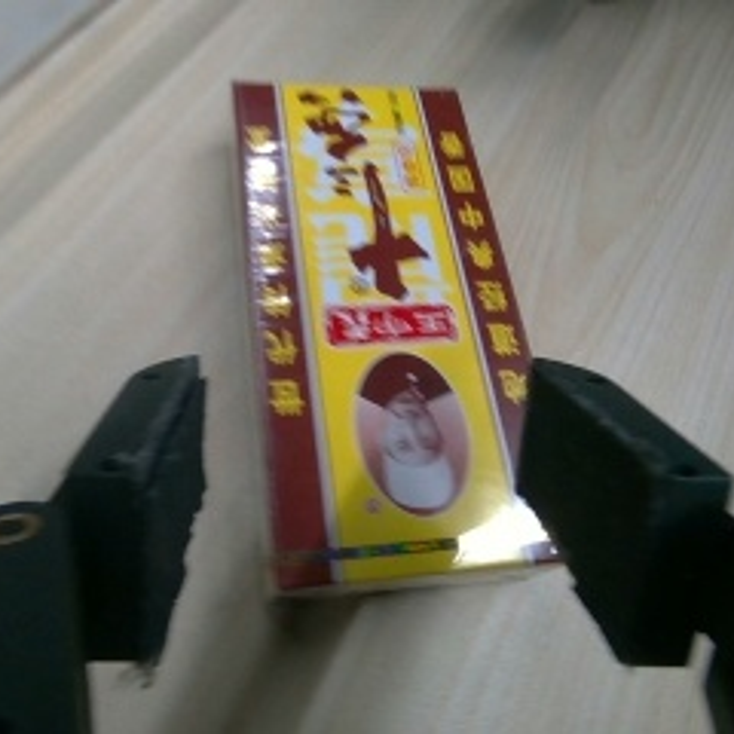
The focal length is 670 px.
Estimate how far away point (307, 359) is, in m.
0.131
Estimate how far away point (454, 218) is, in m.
0.152
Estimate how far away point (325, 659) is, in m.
0.134
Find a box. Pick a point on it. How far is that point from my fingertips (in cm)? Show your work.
Where the fingertips would meet: pixel (362, 411), depth ≈ 11.4 cm
Box: pixel (389, 337), depth ≈ 13.6 cm
Forward = object depth − fingertip depth = 13.6 − 11.4 = 2.2 cm
Right of the fingertips ≈ 0.8 cm
Down from the fingertips ≈ -1.4 cm
Distance = √(forward² + right² + down²) = √(2.2² + 0.8² + (-1.4)²) = 2.7 cm
